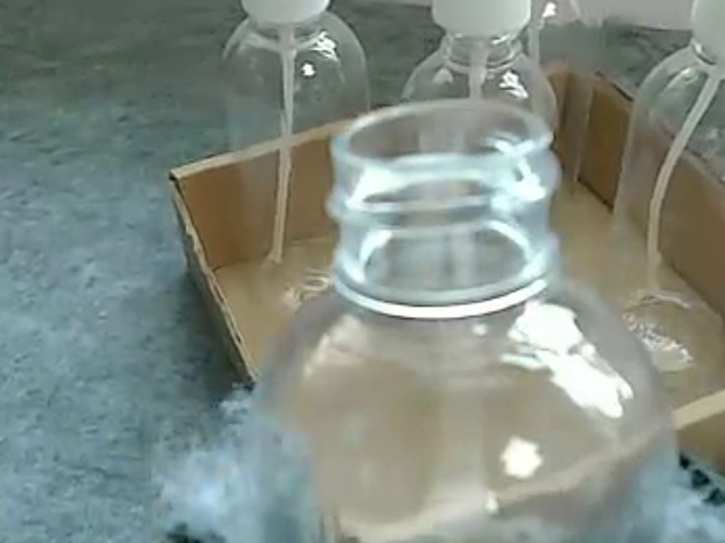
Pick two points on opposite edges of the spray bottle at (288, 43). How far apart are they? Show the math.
Actual size: about 3.6 cm
Edges: (223, 51), (356, 36)
Size in pixels = sqrt((356 - 223)^2 + (51 - 36)^2) = 134 px
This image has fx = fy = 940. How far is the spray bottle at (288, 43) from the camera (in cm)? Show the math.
Distance = focal length * actual size / size in pixels = 940 * 3.6 / 134 = 25.3 cm
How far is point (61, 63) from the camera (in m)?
0.434
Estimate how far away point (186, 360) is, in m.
0.298
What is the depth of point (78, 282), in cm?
32.7
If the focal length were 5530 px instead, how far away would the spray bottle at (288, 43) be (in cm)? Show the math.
Distance = focal length * actual size / size in pixels = 5530 * 3.6 / 134 = 148.6 cm
